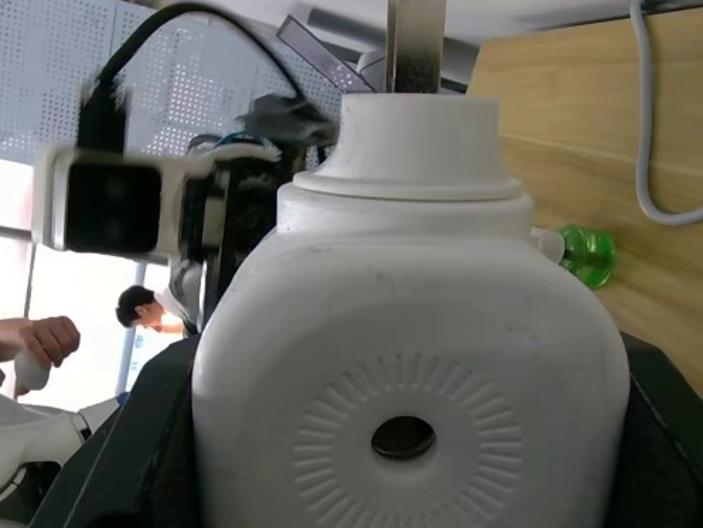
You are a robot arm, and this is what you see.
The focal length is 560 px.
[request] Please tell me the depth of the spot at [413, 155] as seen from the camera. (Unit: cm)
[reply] 7.0 cm.
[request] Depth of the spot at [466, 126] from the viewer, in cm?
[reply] 6.9 cm.
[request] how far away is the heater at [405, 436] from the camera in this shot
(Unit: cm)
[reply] 7.4 cm.
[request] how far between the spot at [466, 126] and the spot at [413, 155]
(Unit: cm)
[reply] 0.7 cm.
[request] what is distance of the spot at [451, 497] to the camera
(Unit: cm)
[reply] 7.3 cm.
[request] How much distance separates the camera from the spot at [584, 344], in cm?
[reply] 6.8 cm.
